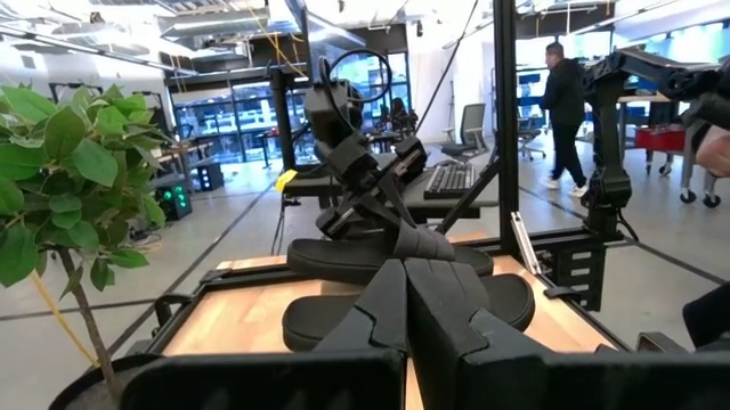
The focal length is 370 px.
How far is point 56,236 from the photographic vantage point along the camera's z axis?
0.299 meters

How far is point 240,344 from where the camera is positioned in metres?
0.642

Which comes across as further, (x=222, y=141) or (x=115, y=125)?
(x=222, y=141)

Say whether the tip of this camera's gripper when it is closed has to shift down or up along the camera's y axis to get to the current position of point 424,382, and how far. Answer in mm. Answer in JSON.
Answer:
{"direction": "down", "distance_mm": 19}

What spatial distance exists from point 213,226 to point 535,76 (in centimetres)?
457.3

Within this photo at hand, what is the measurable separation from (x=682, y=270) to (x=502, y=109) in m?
2.325

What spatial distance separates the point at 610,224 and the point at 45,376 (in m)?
2.635

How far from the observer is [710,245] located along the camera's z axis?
2.535m

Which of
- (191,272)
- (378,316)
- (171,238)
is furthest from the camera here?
(171,238)

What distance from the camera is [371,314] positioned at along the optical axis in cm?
7.1

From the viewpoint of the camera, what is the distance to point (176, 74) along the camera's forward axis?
5073 mm

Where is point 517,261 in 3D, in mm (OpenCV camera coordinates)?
(341, 121, 842)

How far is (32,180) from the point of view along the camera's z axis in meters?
0.284

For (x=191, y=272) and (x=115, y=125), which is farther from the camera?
(x=191, y=272)

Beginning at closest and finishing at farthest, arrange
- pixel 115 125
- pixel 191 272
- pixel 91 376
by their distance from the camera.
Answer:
pixel 115 125
pixel 91 376
pixel 191 272

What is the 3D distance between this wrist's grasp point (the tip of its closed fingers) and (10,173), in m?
0.307

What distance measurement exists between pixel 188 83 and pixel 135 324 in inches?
152.60

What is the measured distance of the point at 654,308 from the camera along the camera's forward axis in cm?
196.7

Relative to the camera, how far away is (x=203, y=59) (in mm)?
5135

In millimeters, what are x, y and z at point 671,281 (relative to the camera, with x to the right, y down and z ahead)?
(1815, 439, 2187)

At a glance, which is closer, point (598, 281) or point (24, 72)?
point (598, 281)

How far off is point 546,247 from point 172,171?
5.154m

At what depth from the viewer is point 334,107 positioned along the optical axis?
473mm

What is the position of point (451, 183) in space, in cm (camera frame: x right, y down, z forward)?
(27.6, -8.2, 122.7)

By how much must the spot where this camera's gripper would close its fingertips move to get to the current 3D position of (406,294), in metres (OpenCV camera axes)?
(-0.001, 0.001, -0.025)

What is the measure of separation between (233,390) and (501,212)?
890 mm

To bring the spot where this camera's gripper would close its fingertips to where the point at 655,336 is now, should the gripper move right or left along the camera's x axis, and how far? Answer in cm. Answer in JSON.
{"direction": "right", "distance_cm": 36.4}
